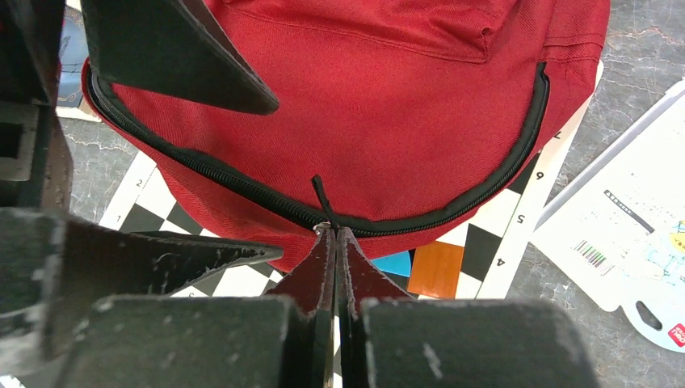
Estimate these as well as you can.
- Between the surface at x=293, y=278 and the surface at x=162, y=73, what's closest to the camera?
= surface at x=293, y=278
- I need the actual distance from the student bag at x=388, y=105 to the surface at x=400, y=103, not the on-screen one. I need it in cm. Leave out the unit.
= 0.8
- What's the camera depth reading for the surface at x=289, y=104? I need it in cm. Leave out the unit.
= 24.2
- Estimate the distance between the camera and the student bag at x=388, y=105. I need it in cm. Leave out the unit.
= 23.9
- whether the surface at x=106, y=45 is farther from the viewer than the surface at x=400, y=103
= no
